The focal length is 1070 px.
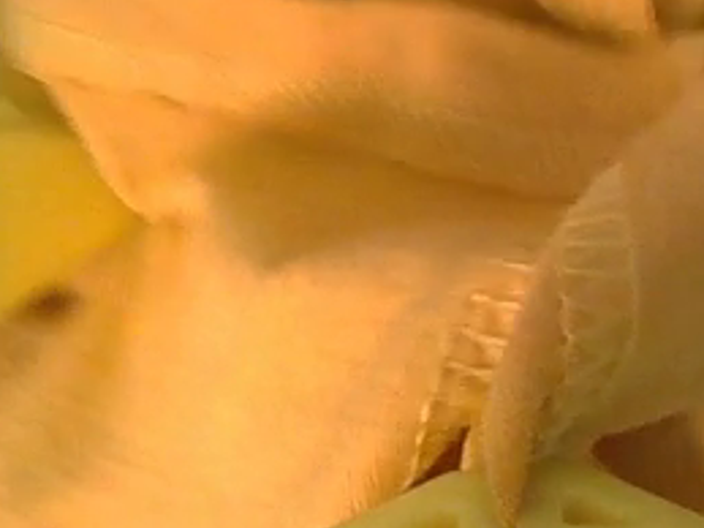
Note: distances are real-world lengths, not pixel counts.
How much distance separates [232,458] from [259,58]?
4.9cm

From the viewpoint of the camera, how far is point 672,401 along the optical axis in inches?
3.84

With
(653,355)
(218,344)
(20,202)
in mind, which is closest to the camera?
(653,355)

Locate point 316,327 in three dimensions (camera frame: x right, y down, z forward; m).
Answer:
(-0.003, 0.007, 0.117)

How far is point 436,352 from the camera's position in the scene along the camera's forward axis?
103mm

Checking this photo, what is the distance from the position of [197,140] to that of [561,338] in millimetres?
73

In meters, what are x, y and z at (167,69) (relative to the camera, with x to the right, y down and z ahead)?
(-0.024, -0.026, 0.143)

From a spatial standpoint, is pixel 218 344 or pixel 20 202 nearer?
pixel 218 344

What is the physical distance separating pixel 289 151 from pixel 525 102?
0.03 m

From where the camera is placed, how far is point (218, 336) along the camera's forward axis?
131 mm

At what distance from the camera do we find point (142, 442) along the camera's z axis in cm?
14.5

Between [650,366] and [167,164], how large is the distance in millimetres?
78

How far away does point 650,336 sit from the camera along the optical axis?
3.57 inches

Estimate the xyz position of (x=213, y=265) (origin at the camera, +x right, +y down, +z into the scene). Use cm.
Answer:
(-1.6, 0.0, 13.1)

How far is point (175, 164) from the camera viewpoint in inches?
5.73

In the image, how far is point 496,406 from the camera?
8.4cm

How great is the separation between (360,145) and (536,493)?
6.1cm

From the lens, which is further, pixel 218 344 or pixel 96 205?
pixel 96 205

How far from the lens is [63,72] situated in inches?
6.00

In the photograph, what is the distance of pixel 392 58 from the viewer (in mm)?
131

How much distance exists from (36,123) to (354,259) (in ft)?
0.24

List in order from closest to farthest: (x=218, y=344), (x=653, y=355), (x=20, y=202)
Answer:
1. (x=653, y=355)
2. (x=218, y=344)
3. (x=20, y=202)
